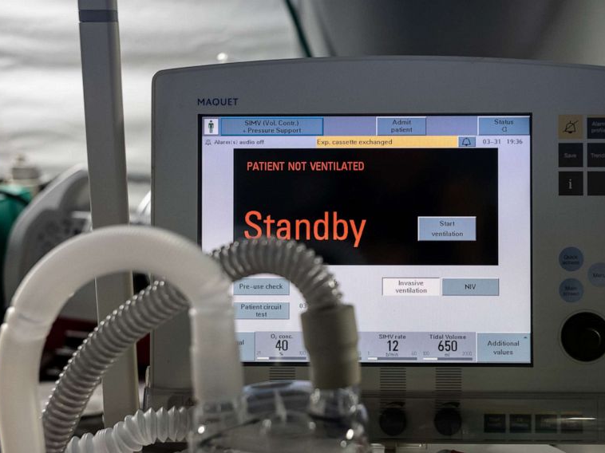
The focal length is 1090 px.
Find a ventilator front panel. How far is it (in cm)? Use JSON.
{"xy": [417, 233], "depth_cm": 80.4}
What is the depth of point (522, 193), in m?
0.807
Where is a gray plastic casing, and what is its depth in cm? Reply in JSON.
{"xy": [547, 228], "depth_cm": 80.7}
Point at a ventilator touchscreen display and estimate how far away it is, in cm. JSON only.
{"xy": [381, 229], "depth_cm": 80.4}
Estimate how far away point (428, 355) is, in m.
0.808
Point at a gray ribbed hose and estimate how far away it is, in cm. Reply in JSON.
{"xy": [164, 310], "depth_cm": 62.9}
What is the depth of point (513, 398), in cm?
80.3
